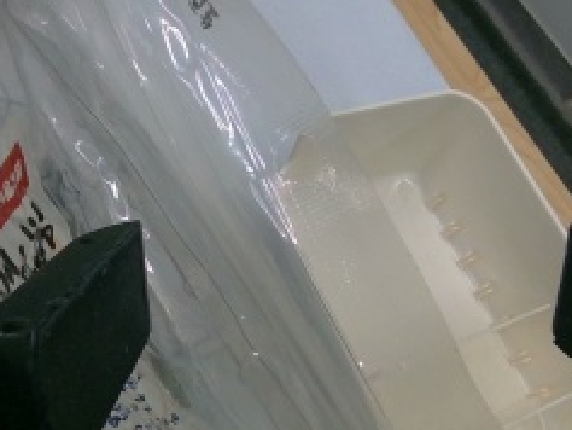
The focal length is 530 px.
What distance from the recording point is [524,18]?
4.749 ft

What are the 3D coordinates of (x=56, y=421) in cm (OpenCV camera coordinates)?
(-2.8, 2.6, 6.6)

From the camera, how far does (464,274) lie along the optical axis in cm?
37.1

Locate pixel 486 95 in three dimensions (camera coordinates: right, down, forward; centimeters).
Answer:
(19.7, -11.7, 50.6)

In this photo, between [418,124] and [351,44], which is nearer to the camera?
[418,124]

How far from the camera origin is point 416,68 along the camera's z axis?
18.58 inches

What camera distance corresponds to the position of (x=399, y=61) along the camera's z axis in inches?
18.57

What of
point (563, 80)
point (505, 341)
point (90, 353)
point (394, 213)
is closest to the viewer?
point (90, 353)

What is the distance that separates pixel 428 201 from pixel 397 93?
0.113 m

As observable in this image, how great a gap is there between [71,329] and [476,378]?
0.322 m

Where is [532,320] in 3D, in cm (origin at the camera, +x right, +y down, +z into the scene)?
(15.8, 6.7, 32.9)

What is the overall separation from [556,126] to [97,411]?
1510mm

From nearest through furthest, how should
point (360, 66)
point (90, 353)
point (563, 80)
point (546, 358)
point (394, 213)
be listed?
point (90, 353) < point (546, 358) < point (394, 213) < point (360, 66) < point (563, 80)

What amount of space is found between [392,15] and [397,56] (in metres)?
0.054

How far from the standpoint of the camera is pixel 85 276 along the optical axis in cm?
7.5

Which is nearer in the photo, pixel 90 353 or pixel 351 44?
pixel 90 353

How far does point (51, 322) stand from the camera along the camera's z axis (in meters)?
0.065

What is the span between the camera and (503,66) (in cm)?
143.4

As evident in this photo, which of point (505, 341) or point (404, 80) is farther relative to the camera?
point (404, 80)

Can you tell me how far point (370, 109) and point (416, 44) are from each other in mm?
210

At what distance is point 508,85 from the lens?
1.404 metres

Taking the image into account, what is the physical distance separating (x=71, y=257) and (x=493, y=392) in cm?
32.2

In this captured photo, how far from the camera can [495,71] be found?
1421 millimetres
